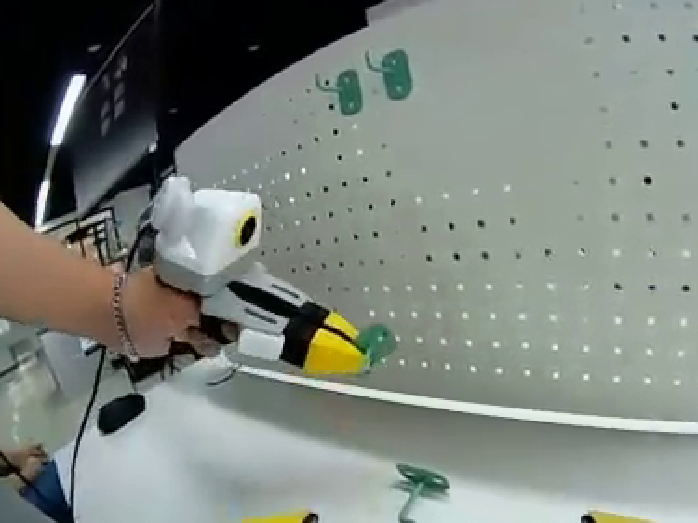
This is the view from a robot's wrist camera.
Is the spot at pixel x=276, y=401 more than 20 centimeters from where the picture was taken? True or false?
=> true
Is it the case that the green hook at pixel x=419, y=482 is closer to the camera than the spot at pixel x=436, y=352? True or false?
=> true
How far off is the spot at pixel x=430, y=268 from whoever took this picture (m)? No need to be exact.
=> 0.33 meters
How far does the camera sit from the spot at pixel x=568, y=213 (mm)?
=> 247 millimeters
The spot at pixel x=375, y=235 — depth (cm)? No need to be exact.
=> 37 centimeters
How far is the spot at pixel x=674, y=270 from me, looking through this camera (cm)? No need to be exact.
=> 20 centimeters
